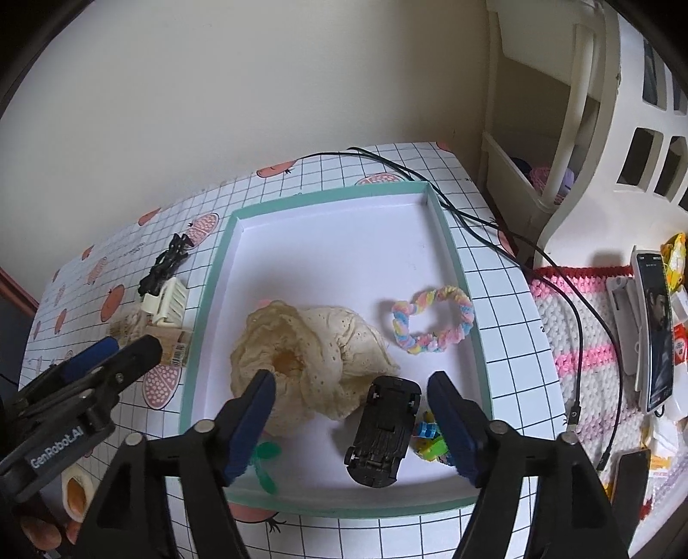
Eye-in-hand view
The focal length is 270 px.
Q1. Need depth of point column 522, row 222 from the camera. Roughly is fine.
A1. Point column 522, row 222 sits about 31 cm away.

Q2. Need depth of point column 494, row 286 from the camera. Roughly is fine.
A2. Point column 494, row 286 sits about 22 cm away.

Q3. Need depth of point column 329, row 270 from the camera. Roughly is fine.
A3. Point column 329, row 270 sits about 25 cm away.

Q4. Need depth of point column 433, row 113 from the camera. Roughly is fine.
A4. Point column 433, row 113 sits about 34 cm away.

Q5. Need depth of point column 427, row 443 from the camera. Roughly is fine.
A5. Point column 427, row 443 sits about 14 cm away.

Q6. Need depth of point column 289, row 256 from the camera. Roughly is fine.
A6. Point column 289, row 256 sits about 27 cm away.

